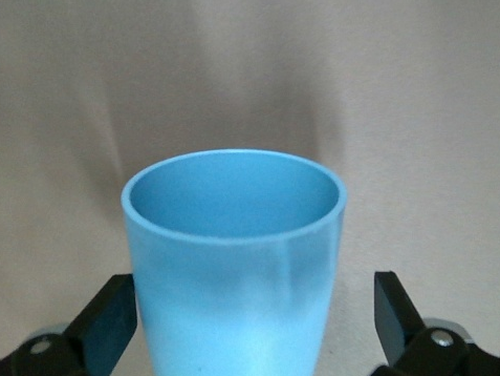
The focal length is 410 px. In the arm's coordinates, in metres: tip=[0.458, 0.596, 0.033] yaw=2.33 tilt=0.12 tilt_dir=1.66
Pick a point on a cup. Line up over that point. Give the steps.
Cup: at (233, 283)
Where the gripper would land: (255, 279)
Gap right in the image ≈ -0.008 m
Gap up in the image ≈ 0.025 m
Image right, in the arm's axes = (cos(yaw), sin(yaw)) = (cos(2.33), sin(2.33)) = (-0.688, 0.725)
Image up, in the arm's axes = (-sin(yaw), cos(yaw)) = (-0.725, -0.688)
Move = gap right * image right + gap up * image up = -0.008 * (-0.688, 0.725) + 0.025 * (-0.725, -0.688) = (-0.013, -0.023) m
New position = tip + move = (0.458, 0.596) + (-0.013, -0.023) = (0.445, 0.573) m
Length of the move = sqrt((-0.013)^2 + (-0.023)^2) = 0.026 m
Lined up to begin with (within 0.02 m)? 0.026 >= 0.02, so no
